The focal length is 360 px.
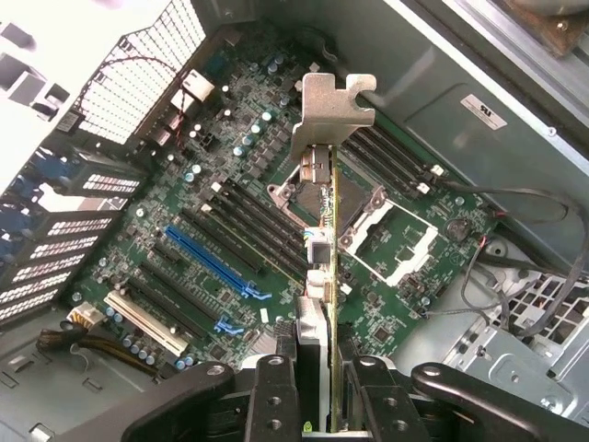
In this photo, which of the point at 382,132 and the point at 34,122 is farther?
the point at 382,132

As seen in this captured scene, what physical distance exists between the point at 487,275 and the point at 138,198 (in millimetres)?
351

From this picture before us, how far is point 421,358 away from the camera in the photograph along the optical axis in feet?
1.206

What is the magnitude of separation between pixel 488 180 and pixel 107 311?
361 mm

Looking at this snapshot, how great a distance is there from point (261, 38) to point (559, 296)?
32.7 cm

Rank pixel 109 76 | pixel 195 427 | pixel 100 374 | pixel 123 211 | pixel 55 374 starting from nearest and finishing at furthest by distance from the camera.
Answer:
pixel 195 427 → pixel 109 76 → pixel 55 374 → pixel 100 374 → pixel 123 211

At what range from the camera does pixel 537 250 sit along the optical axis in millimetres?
359

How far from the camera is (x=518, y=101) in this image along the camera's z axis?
7.57 inches

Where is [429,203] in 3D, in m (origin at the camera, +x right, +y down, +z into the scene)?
(0.129, -0.021, 0.343)

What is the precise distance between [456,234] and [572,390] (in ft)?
0.489

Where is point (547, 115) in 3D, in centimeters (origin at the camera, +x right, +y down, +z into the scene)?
(13.8, -6.0, 19.5)

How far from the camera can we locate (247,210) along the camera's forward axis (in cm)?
33.4

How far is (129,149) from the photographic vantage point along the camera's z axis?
305mm

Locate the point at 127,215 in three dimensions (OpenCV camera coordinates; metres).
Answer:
(-0.155, -0.010, 0.336)

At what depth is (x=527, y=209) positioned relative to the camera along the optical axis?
0.303 metres

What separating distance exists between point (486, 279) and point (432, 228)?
12.1 cm

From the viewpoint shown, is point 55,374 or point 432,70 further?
point 55,374

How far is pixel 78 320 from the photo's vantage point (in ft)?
1.015

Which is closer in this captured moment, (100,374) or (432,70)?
(432,70)

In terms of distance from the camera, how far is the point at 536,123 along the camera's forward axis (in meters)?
0.194

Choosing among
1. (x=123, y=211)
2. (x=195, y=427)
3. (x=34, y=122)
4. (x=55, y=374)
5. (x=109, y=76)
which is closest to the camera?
(x=195, y=427)

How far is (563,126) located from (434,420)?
179mm

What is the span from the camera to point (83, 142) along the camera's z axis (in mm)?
240
